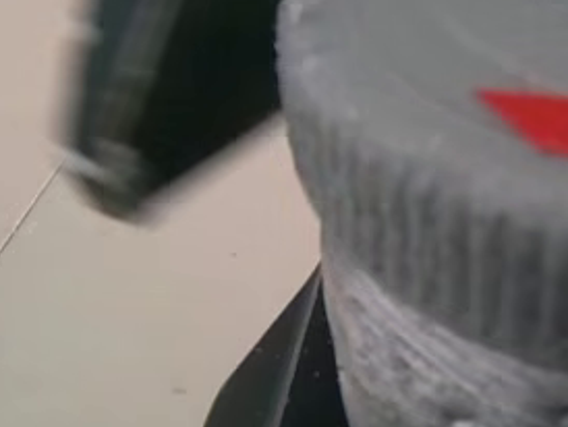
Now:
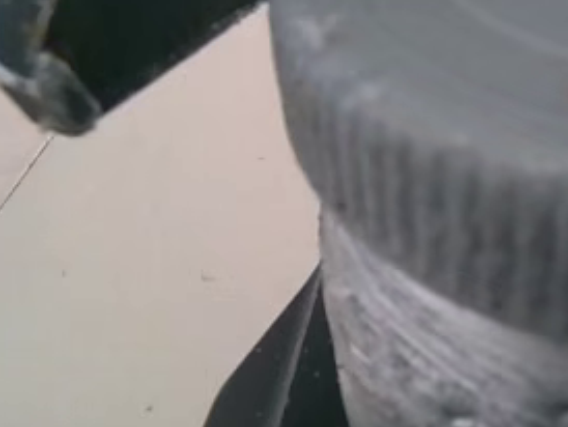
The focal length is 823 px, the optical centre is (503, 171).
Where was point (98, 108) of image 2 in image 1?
moved
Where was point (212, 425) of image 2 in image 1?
on the gripper
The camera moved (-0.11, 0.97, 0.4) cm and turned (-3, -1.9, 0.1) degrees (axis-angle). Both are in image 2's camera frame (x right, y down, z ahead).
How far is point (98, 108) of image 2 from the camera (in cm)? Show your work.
Same point in image 1: it moved, so can't triangulate
Estimated depth ≈ 7.4 cm
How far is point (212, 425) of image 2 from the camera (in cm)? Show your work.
Same point in image 1: it moves with the camera, so can't triangulate
Estimated depth ≈ 6.4 cm
